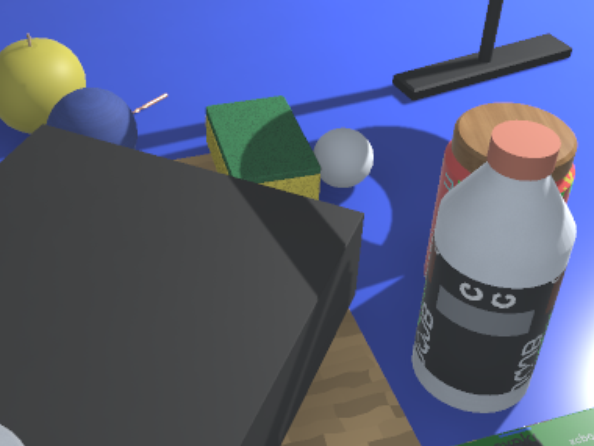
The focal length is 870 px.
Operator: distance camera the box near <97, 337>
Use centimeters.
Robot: about 42.4 cm
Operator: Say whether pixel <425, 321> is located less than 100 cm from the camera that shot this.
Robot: yes
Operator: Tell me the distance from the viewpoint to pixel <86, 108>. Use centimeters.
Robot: about 58.4 cm
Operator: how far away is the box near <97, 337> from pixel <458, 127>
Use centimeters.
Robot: about 22.8 cm
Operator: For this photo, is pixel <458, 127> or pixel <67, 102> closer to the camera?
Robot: pixel <458, 127>
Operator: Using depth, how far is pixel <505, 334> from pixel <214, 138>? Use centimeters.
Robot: about 26.6 cm
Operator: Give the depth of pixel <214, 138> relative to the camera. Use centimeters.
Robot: about 62.7 cm
